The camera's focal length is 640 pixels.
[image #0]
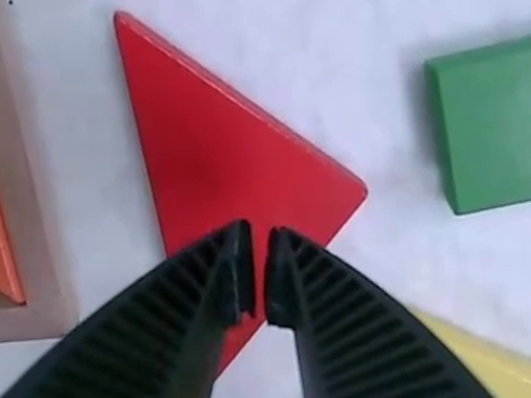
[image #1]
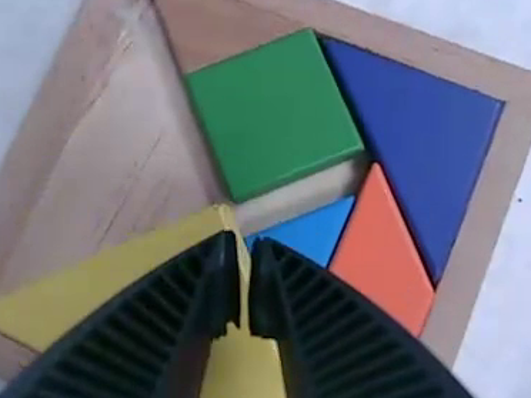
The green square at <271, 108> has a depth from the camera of 16 centimetres.
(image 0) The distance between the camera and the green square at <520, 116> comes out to 14 centimetres.
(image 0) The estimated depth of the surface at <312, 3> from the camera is 14 centimetres.
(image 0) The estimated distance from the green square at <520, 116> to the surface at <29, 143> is 11 centimetres.
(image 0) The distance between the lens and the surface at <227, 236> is 12 centimetres.
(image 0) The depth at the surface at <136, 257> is 16 centimetres.
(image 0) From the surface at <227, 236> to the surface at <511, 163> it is 7 centimetres.
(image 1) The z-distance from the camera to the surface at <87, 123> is 17 centimetres.
